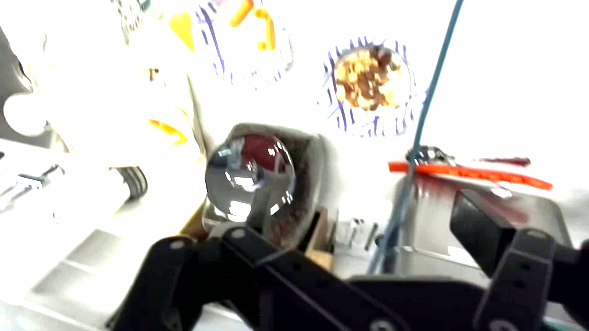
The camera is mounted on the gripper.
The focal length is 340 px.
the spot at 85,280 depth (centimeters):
72.2
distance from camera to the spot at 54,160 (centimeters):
81.9
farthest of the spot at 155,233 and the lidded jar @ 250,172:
spot at 155,233
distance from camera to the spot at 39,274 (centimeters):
62.1
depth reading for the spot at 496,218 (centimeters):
12.7
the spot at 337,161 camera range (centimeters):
59.0
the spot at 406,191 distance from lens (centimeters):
51.3
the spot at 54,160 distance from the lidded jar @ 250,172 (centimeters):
64.2
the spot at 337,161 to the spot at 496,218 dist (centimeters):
46.4
